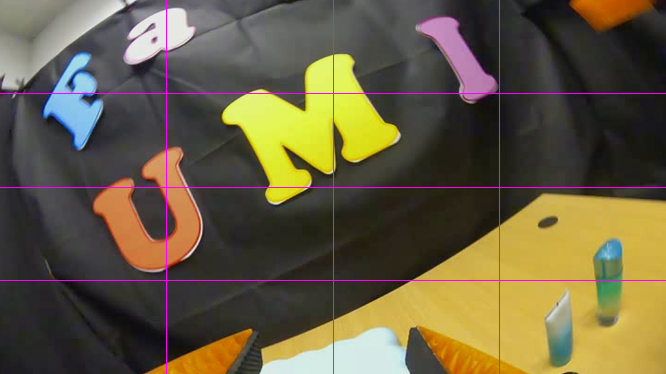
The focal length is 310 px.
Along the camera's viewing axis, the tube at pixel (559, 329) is 208 millimetres out.
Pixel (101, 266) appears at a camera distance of 576 millimetres.
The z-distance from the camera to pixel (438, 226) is 655 millimetres.
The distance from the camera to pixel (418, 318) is 488 millimetres.
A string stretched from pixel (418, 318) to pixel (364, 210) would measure 284 millimetres.
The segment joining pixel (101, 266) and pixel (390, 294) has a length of 745 millimetres.
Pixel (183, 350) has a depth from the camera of 590 millimetres.
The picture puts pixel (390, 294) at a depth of 628 millimetres.
